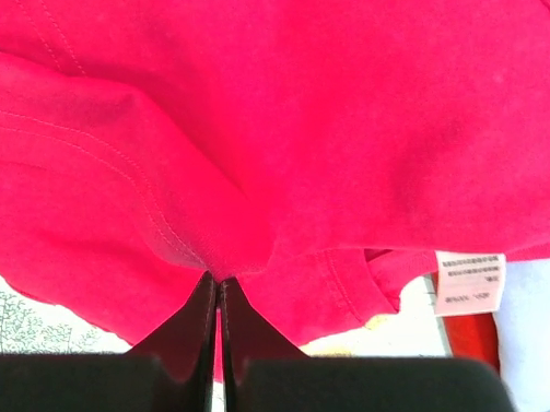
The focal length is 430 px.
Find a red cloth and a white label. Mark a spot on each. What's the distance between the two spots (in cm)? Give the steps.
Red cloth: at (114, 127), depth ≈ 15.8 cm
White label: at (470, 279), depth ≈ 16.0 cm
Offset in the image plane ≈ 14.5 cm
Depth offset = 16.0 - 15.8 = 0.2 cm
Total distance = √(offset in the image plane² + depth offset²) = √(14.5² + 0.2²) = 14.5 cm
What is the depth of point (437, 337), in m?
0.286
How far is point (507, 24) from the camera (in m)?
0.131
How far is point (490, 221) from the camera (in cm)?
15.4
